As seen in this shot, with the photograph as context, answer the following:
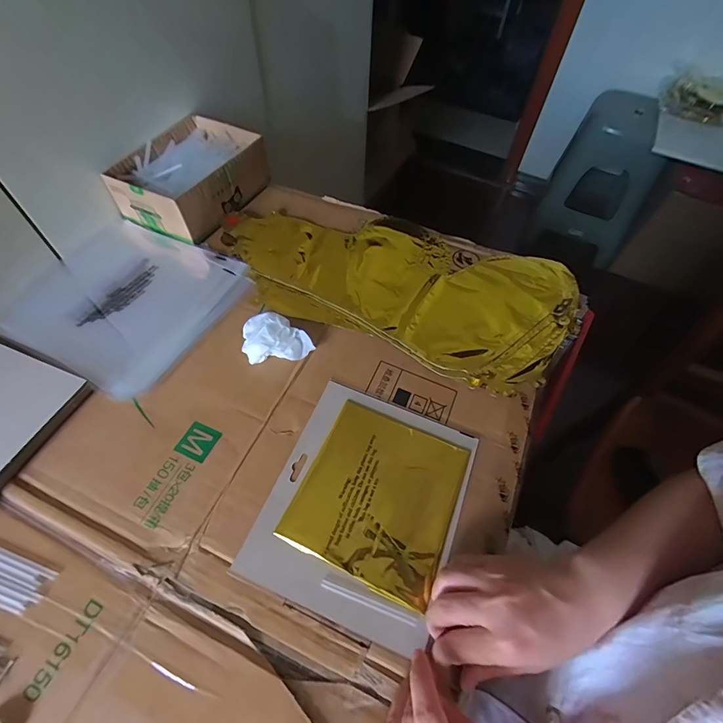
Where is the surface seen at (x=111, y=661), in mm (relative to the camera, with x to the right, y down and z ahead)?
(-183, 220, 283)

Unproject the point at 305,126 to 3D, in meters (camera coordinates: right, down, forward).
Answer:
(-0.159, -0.668, 1.098)

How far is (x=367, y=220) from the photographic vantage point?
1.888ft

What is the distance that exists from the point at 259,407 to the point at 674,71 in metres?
2.778

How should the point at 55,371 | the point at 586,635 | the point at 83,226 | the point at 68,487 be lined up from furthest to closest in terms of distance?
the point at 83,226
the point at 55,371
the point at 68,487
the point at 586,635

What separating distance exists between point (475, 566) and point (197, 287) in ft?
1.396

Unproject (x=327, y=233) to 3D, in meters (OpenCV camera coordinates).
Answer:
(-0.048, -0.181, 0.548)

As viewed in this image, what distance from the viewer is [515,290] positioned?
0.508 metres

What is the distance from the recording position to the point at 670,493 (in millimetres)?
344

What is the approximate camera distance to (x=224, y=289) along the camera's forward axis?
478 millimetres

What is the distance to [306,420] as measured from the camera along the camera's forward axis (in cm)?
39.1

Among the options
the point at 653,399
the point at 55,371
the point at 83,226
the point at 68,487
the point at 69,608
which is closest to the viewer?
the point at 69,608

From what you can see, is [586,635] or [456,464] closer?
[586,635]

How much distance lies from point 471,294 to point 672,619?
0.359 m

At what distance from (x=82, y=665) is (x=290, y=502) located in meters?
0.180

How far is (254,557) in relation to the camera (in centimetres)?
32.0

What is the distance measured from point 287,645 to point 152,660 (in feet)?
0.320

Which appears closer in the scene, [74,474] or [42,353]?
[74,474]

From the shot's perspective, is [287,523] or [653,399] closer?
[287,523]

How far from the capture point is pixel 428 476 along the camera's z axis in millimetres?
366

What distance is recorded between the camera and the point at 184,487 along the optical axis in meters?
0.351

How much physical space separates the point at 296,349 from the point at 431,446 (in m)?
0.177

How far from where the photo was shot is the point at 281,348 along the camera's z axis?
16.50 inches
